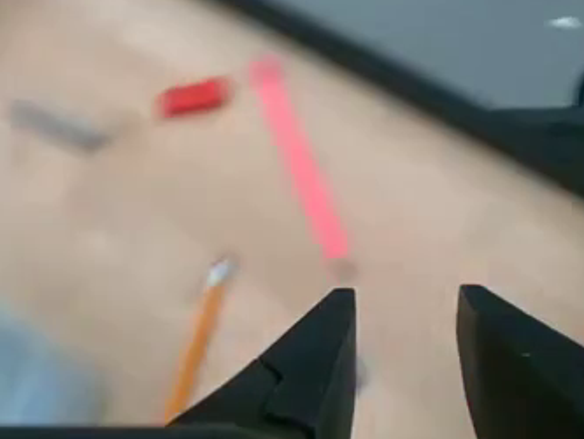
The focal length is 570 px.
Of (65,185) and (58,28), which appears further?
(58,28)

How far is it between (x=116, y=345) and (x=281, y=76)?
0.703 feet

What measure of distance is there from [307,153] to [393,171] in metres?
0.060

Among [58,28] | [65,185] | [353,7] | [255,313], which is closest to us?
[255,313]

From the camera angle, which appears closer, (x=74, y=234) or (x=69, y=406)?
(x=69, y=406)

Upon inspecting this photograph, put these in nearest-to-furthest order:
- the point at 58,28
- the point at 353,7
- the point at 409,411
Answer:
the point at 409,411, the point at 58,28, the point at 353,7

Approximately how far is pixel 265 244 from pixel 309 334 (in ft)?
0.930

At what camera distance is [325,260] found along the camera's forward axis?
1.152 feet

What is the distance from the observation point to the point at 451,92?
0.363m

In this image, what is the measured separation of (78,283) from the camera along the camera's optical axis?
0.379 metres

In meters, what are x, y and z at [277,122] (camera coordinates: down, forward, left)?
(-0.069, 0.401, 0.009)

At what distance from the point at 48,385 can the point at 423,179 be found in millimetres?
240

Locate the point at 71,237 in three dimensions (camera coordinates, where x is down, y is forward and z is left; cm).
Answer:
(1.2, 39.5, 14.6)

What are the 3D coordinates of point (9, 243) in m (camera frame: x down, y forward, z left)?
(0.016, 0.403, 0.189)

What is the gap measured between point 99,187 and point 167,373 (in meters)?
0.144

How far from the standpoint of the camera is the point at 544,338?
0.077 m

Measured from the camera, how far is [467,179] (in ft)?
1.162

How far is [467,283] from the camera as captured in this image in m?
0.328

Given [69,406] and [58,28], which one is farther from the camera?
[58,28]

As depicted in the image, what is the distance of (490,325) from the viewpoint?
83 millimetres

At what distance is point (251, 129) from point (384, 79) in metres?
0.099

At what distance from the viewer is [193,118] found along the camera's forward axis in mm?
417

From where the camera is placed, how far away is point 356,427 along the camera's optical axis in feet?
1.011
